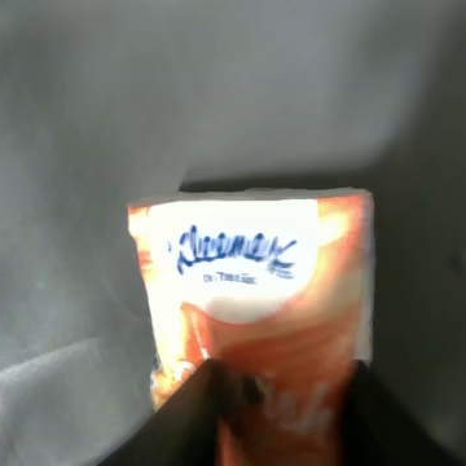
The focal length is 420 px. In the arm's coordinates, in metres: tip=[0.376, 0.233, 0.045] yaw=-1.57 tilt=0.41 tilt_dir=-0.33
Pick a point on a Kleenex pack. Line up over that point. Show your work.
Kleenex pack: pixel (255, 271)
Where the gripper would land: (274, 382)
Error right in the image ≈ -0.006 m
Error up in the image ≈ 0.028 m
Image right, in the arm's axes = (cos(yaw), sin(yaw)) = (cos(-1.57), sin(-1.57)) = (0.001, -1.000)
Image up, in the arm's axes = (-sin(yaw), cos(yaw)) = (1.000, 0.001)
Move = error right × image right + error up × image up = -0.006 × (0.001, -1.000) + 0.028 × (1.000, 0.001) = (0.028, 0.006) m
Target = tip + move = (0.376, 0.233) + (0.028, 0.006) = (0.404, 0.239) m
Distance to move = √(0.028² + 0.006²) = 0.029 m
Lined up before moving (within 0.02 m)? 0.029 ≥ 0.02, so no
